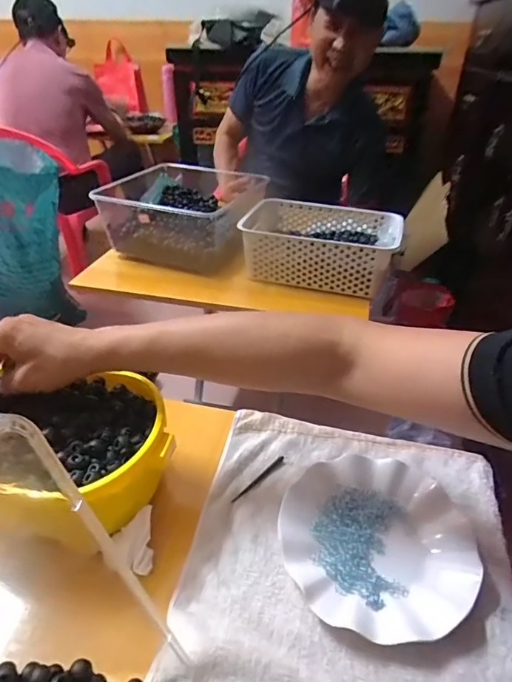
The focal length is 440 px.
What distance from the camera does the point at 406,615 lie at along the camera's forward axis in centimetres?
37.1

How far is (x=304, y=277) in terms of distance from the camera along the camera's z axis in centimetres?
85.3

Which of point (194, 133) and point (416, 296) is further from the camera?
point (194, 133)

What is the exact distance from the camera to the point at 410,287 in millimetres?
1529

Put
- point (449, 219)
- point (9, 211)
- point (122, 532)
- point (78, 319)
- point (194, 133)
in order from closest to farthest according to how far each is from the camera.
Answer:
point (122, 532), point (9, 211), point (449, 219), point (78, 319), point (194, 133)

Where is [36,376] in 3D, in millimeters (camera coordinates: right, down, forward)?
(-201, 33, 399)

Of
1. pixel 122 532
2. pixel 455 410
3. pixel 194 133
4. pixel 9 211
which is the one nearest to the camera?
pixel 455 410

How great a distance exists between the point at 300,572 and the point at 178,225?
0.729m

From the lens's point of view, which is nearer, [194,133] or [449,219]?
[449,219]

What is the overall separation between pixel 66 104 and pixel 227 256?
116.0cm

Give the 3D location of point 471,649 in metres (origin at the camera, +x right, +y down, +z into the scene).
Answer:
(0.180, 0.257, 0.364)

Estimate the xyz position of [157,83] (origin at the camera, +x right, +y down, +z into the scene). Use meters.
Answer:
(-0.548, -1.437, 2.433)

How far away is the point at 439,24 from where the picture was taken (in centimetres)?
173.5

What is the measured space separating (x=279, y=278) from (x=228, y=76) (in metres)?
1.142

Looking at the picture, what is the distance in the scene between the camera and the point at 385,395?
35.4cm

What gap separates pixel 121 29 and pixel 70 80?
815 millimetres

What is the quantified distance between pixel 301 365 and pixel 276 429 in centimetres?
18.4

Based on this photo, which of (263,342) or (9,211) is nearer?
(263,342)

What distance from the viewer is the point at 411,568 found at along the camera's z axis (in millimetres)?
408

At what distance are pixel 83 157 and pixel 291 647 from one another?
1893 millimetres

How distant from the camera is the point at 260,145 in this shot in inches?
51.73

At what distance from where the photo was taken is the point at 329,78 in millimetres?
1142

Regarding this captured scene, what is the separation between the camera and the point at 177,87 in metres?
1.792
